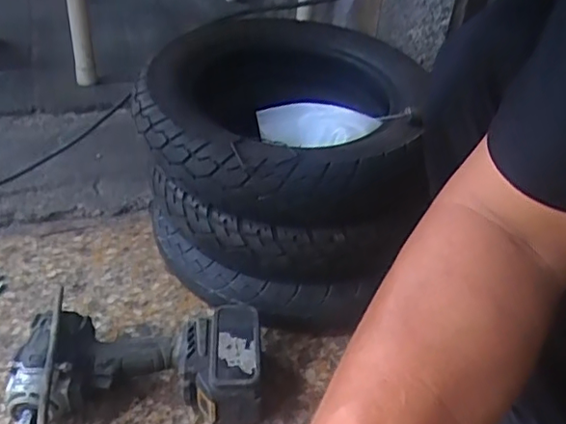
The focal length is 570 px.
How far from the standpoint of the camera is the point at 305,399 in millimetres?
622

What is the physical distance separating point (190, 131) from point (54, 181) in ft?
1.087

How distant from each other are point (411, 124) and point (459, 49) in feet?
0.781

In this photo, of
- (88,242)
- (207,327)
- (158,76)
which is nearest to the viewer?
(207,327)

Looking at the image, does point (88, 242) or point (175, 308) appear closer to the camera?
point (175, 308)

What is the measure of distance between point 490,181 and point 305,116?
472mm

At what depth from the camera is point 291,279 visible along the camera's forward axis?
2.077 feet

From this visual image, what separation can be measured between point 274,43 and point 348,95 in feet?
0.397

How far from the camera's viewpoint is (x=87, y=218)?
2.708ft

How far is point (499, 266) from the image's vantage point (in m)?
0.301

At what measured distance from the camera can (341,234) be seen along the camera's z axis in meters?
0.609

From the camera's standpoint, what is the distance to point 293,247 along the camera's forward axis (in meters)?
0.609

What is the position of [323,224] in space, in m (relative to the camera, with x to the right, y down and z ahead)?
(0.042, 0.013, 0.596)

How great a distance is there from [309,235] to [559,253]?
31.7cm

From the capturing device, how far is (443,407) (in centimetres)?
27.5

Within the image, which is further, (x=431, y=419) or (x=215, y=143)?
(x=215, y=143)

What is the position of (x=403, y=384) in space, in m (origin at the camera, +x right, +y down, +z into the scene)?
(0.058, 0.082, 0.274)

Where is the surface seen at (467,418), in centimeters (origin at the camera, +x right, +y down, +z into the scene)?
(9.0, 10.1, 28.1)

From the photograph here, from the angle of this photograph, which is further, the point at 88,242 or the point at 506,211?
the point at 88,242

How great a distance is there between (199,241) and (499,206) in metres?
0.395

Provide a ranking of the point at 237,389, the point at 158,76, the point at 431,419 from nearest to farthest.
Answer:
the point at 431,419 → the point at 237,389 → the point at 158,76

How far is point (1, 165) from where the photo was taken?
816 mm

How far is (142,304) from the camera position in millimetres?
713
